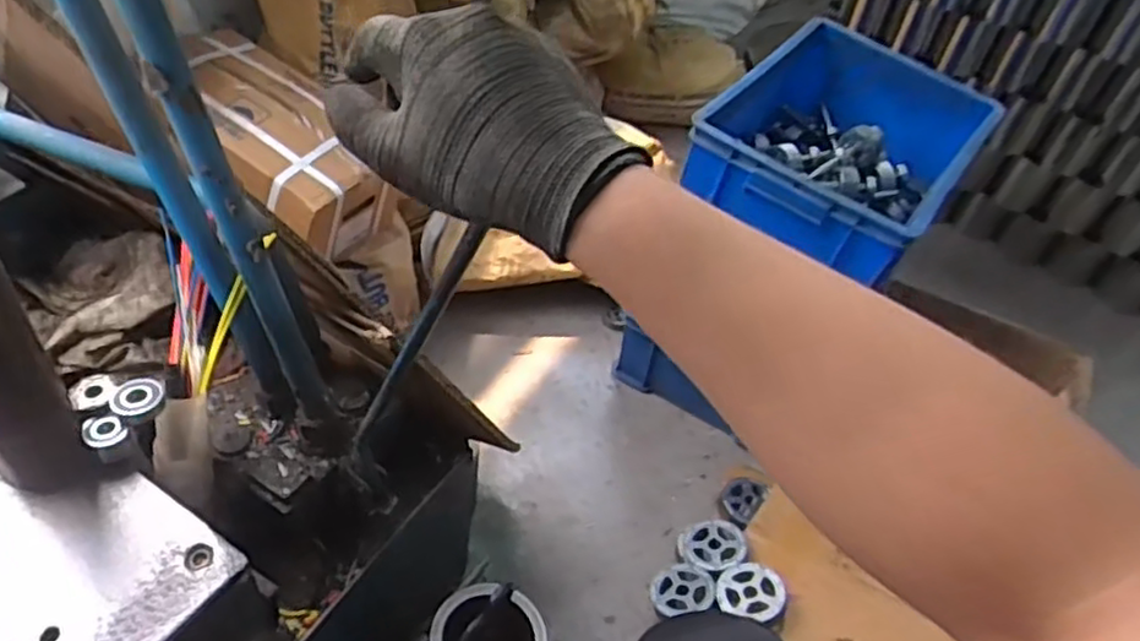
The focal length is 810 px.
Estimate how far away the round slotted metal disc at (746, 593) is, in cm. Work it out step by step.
Edges: (715, 594), (787, 594)
True size ≈ 8.8 cm
Apparent size = 787 - 715 = 72 px
Depth = focal length * true size / apparent size = 810 * 8.8 / 72 = 99.0 cm
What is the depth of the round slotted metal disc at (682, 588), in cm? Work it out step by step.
Edges: (649, 591), (715, 591)
True size ≈ 8.1 cm
Apparent size = 715 - 649 = 66 px
Depth = focal length * true size / apparent size = 810 * 8.1 / 66 = 99.4 cm
